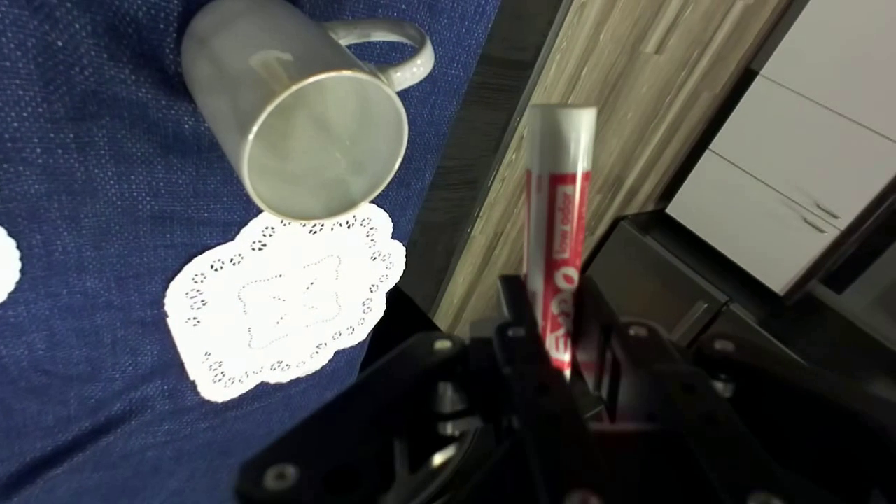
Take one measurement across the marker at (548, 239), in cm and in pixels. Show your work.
Actual span ≈ 1.7 cm
Edges: (526, 237), (584, 243)
Span in pixels = sqrt((584 - 526)^2 + (243 - 237)^2) = 58 px
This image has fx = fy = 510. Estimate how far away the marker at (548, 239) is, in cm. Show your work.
Distance from the camera = focal length * actual span / span in pixels = 510 * 1.7 / 58 = 14.9 cm
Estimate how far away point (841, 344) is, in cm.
281.6
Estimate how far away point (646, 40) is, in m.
2.16
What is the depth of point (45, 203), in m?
0.31
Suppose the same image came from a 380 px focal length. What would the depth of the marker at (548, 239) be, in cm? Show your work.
Distance from the camera = focal length * actual span / span in pixels = 380 * 1.7 / 58 = 11.1 cm
